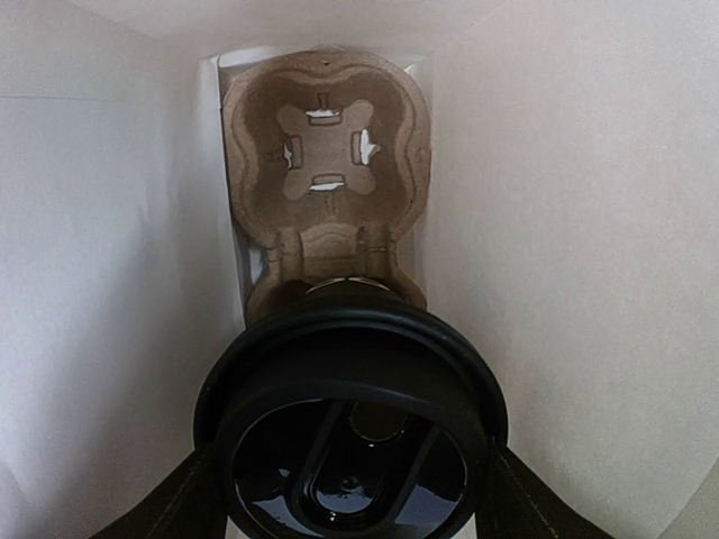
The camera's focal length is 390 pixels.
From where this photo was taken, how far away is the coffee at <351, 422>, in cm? 8.2 cm
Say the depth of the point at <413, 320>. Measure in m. 0.091 m
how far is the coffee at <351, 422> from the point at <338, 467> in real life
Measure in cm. 1.3 cm
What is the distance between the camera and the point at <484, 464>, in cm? 8.1 cm
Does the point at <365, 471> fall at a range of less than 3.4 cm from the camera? no
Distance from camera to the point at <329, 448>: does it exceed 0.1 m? no
